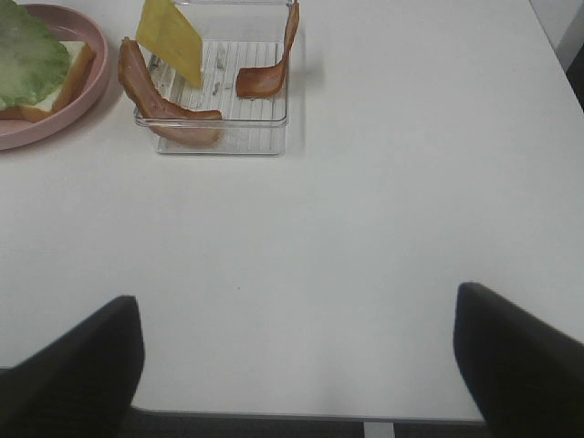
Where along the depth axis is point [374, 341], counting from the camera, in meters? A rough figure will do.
Its depth is about 0.33 m.

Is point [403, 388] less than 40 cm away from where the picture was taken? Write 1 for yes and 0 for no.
1

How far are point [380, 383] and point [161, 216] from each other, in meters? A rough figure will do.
It's about 0.22 m.

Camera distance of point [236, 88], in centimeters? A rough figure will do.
Roughly 47 cm from the viewpoint.

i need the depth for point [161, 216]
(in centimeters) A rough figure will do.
Estimated at 39 cm.

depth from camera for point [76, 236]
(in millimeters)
Around 378 mm.

